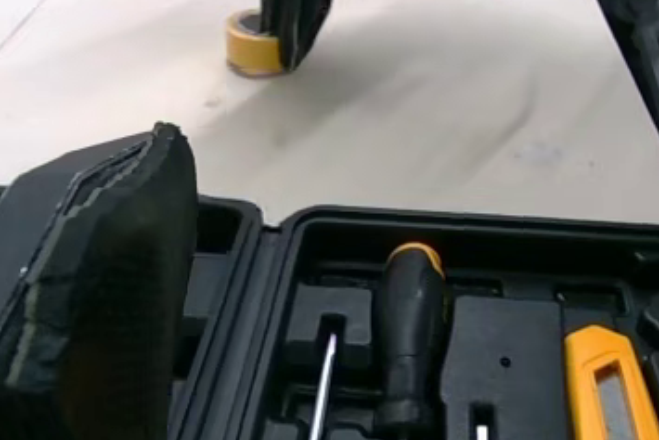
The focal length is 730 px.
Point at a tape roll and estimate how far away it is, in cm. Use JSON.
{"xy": [253, 54], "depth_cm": 42.2}
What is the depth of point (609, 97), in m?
0.440
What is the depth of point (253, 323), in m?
0.248
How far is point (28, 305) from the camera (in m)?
0.058
